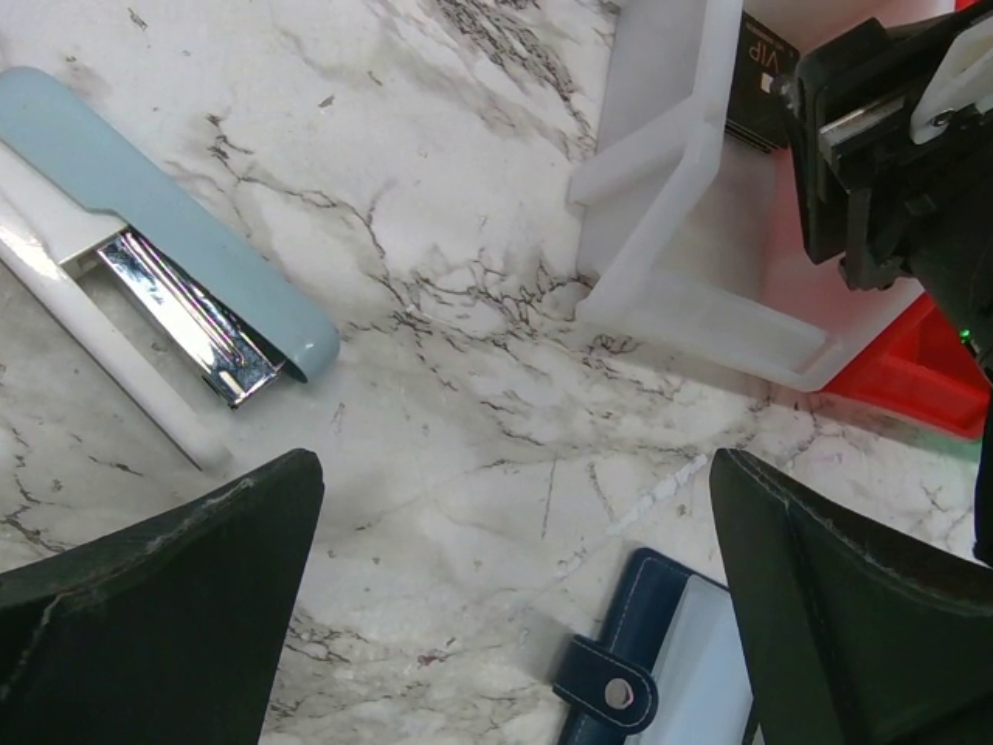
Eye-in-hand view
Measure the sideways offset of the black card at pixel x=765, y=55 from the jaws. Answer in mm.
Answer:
right by 109 millimetres
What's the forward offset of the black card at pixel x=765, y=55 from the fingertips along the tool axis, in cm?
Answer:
approx. 23.4 centimetres
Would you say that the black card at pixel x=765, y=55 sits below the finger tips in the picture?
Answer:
no
